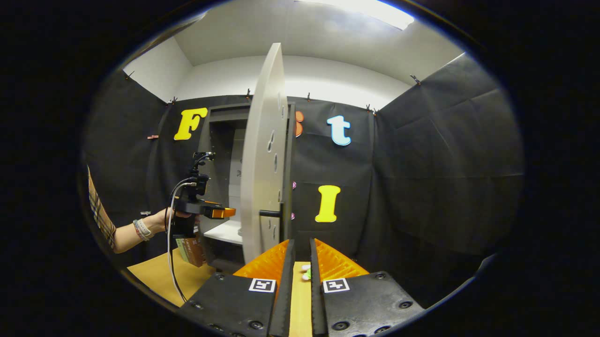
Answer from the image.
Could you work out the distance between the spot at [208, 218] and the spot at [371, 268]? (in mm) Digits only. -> 1128
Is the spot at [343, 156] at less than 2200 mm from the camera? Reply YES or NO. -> YES
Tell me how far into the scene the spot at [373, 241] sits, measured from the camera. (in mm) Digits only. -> 898
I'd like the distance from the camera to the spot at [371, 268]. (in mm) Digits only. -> 802
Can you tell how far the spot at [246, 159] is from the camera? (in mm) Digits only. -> 148
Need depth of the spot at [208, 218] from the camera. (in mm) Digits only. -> 549
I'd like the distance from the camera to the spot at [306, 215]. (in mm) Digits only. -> 998
